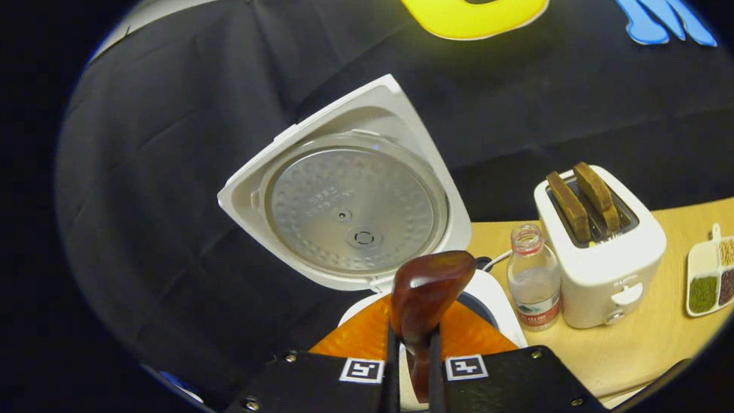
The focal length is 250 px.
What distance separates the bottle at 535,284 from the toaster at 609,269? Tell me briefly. About 0.08 metres, straight-line.
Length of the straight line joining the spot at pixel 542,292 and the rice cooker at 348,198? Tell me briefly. About 0.24 metres, straight-line.
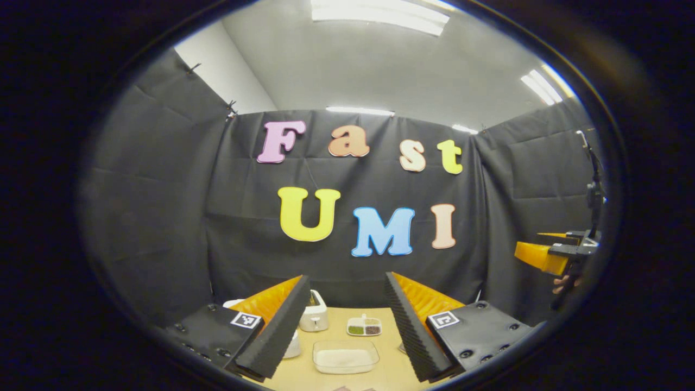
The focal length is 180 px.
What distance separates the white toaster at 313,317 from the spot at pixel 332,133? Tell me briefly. About 1.16 metres, straight-line.
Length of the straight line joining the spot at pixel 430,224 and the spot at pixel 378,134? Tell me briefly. About 0.71 metres, straight-line.
